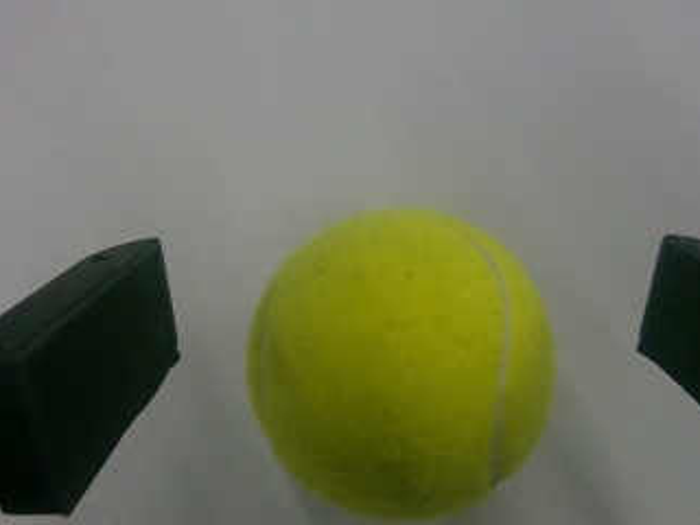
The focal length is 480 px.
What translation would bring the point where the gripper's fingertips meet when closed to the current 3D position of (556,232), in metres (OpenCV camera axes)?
(0.050, -0.016, 0.034)

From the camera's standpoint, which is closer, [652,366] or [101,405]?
[101,405]

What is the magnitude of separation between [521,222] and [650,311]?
0.210ft

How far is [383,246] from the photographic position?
0.281ft

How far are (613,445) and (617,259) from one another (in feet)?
0.18

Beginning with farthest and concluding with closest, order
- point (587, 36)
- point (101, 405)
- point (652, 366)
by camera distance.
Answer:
point (587, 36) → point (652, 366) → point (101, 405)

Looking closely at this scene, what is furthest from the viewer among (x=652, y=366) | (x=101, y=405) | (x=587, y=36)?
(x=587, y=36)

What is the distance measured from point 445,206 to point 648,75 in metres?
0.09

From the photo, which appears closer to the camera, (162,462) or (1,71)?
(162,462)

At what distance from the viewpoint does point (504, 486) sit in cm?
13.1

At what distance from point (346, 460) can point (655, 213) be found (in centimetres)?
12.6

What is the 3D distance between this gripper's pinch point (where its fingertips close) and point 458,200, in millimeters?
51

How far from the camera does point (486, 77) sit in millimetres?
159

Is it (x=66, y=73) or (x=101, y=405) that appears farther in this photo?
(x=66, y=73)

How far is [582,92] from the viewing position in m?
0.16

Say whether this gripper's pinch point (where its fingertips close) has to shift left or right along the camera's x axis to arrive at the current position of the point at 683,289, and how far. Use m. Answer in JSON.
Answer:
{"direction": "right", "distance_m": 0.043}

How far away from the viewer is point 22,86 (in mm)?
170

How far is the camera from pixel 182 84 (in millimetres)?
166

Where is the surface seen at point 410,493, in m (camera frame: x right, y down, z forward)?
(0.010, 0.039, 0.080)

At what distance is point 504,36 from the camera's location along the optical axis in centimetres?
16.2

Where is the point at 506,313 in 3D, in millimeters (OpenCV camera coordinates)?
(27, 9, 82)

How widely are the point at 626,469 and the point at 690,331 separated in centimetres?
7.2

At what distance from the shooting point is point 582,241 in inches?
5.69

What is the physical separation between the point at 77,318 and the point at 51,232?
0.11 metres

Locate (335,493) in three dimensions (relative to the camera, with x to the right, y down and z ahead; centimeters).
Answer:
(-0.2, 4.1, 8.5)

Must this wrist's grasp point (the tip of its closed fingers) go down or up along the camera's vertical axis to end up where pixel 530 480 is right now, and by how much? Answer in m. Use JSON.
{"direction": "down", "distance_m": 0.055}

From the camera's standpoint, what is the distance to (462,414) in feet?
0.25
